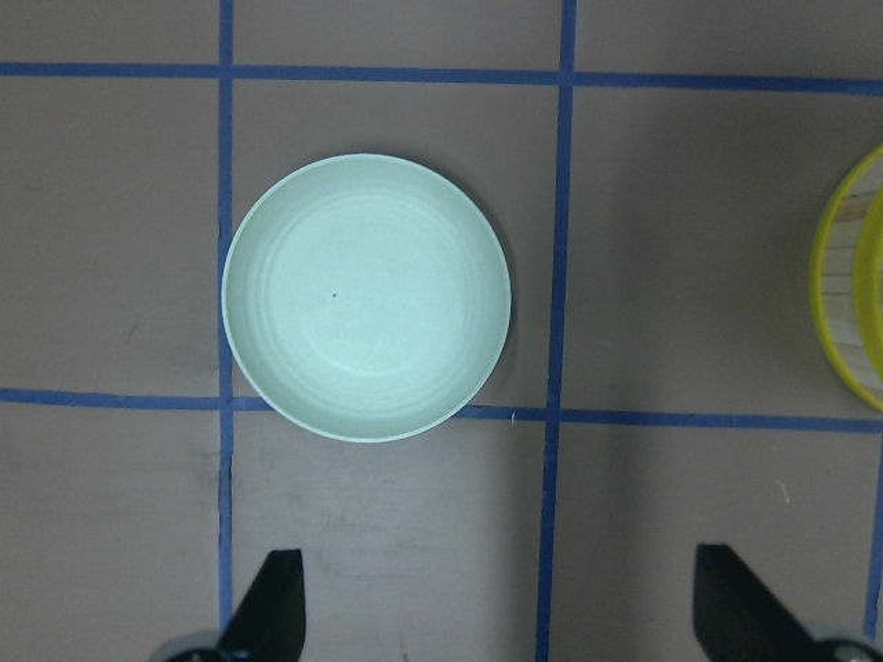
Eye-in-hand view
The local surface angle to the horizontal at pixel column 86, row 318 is 0 deg.
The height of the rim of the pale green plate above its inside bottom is 22 millimetres.
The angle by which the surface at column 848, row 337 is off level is 88 deg.
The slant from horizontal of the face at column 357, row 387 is 9 deg.
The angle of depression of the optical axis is 84 deg.
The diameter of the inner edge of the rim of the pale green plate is 190 millimetres.
